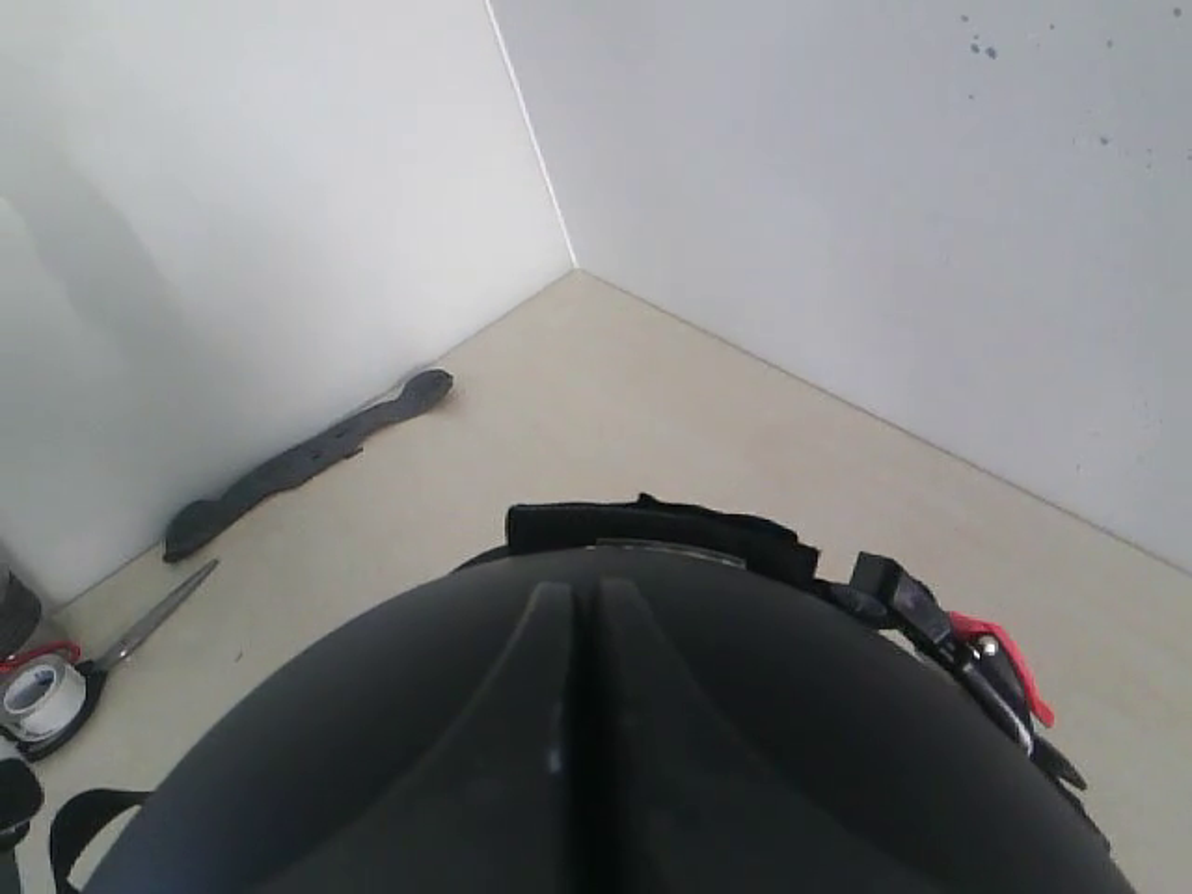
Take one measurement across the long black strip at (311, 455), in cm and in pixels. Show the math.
Physical size ≈ 28.7 cm
Opposite edges: (164, 545), (449, 372)
Size in pixels = √((449 - 164)² + (545 - 372)²) = 333 px
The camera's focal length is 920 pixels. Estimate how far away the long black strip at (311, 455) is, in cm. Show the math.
Depth = focal length × physical size / size in pixels = 920 × 28.7 / 333 = 79.3 cm
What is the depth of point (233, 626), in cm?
71.6
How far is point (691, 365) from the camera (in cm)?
82.4
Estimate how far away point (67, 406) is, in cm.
72.7
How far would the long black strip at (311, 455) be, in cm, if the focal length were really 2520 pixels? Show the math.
Depth = focal length × physical size / size in pixels = 2520 × 28.7 / 333 = 217.2 cm
